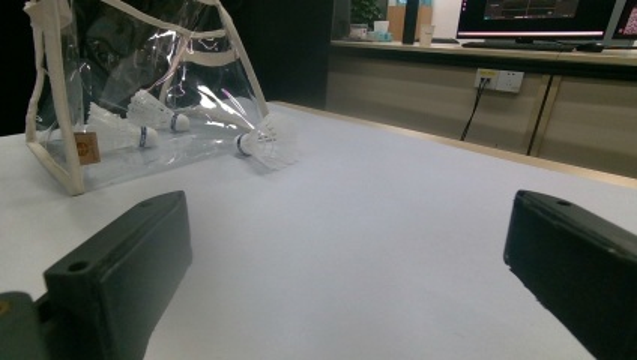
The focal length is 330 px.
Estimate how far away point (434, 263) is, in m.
0.227
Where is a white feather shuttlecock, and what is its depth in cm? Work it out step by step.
Position in the image: (268, 144)
Edges: (257, 125), (286, 166)
Size in the image = sqrt((286 - 257)**2 + (166 - 125)**2) = 50 px
Physical size ~ 5.8 cm
Depth = focal length * physical size / size in the image = 330 * 5.8 / 50 = 38.3 cm
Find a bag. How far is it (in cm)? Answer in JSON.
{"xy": [146, 102], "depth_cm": 37.1}
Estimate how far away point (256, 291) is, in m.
0.201
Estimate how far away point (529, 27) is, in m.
1.405
